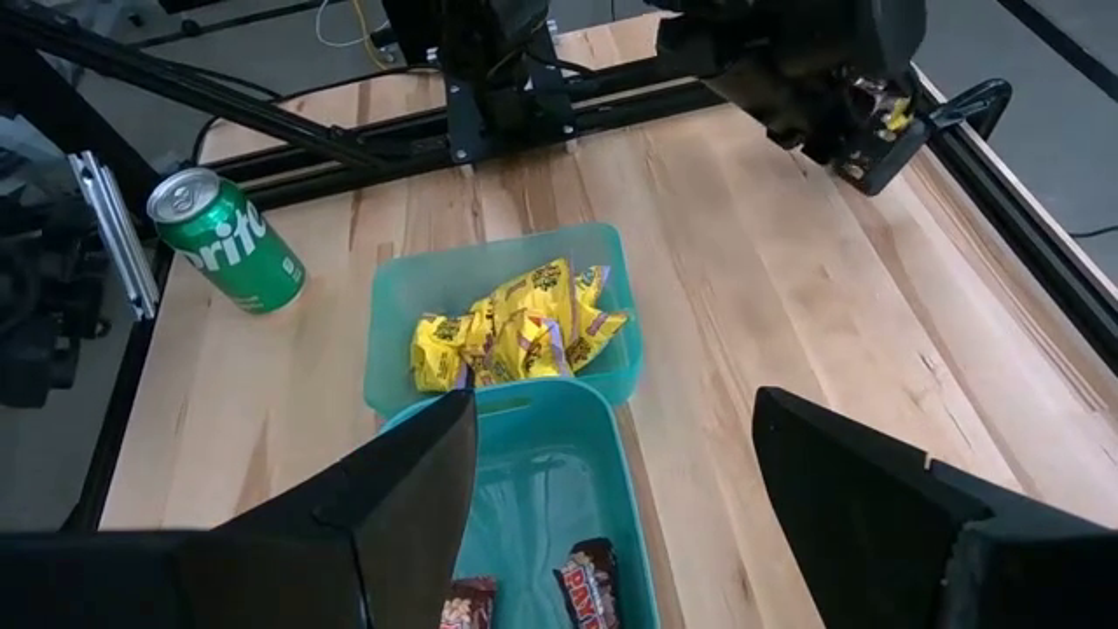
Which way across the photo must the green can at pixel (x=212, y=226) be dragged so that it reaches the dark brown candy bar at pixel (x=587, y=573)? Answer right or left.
Right.
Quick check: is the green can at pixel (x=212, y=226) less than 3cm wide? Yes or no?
No.
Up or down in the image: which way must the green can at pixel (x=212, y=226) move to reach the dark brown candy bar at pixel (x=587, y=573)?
Down.
